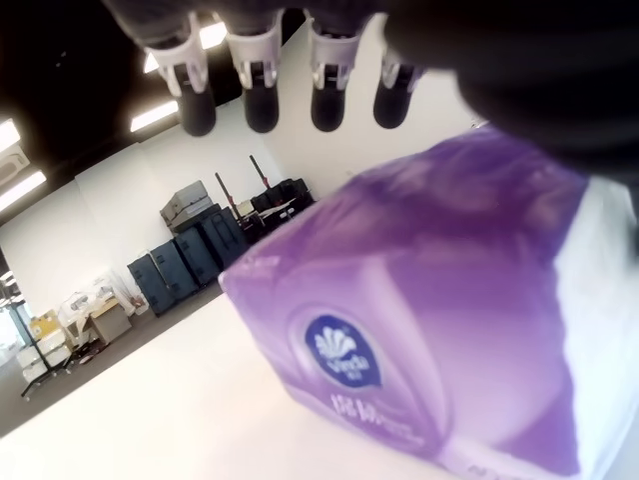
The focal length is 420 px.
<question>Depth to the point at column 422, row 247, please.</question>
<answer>6.0 centimetres, roughly.</answer>
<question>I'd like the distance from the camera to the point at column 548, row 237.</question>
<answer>Depth: 4.4 centimetres.</answer>
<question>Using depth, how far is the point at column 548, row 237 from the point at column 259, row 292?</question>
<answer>I get 8.2 centimetres.</answer>
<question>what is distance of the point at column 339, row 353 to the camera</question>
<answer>Its depth is about 9.0 centimetres.</answer>
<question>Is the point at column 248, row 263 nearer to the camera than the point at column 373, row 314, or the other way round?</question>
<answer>The point at column 373, row 314 sits closer.</answer>
